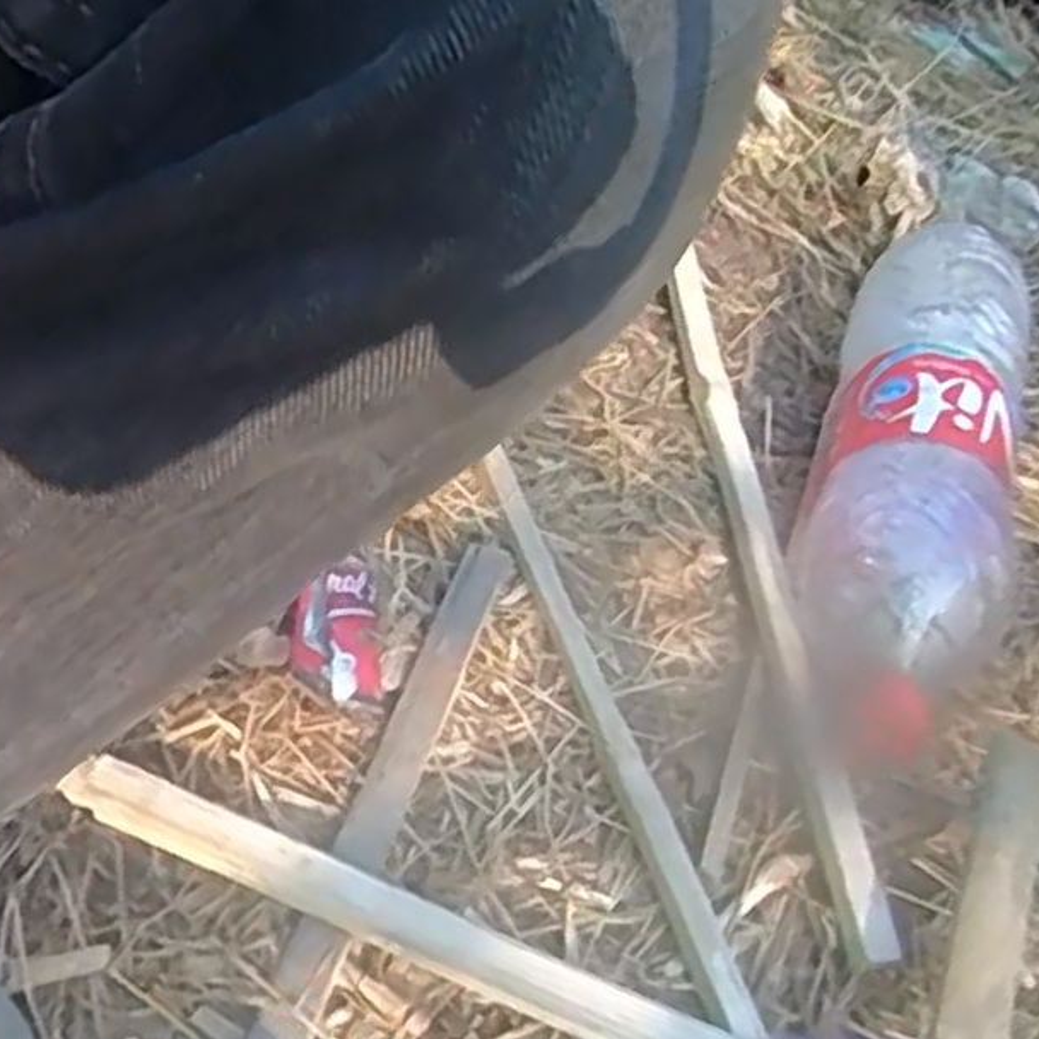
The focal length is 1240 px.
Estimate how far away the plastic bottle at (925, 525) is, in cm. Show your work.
Opposite edges: (925, 224), (888, 766)
Actual size ≈ 24.9 cm
Size in pixels = √((925 − 888)² + (766 − 224)²) = 543 px
Distance from the camera = focal length × actual size / size in pixels = 1240 × 24.9 / 543 = 56.9 cm
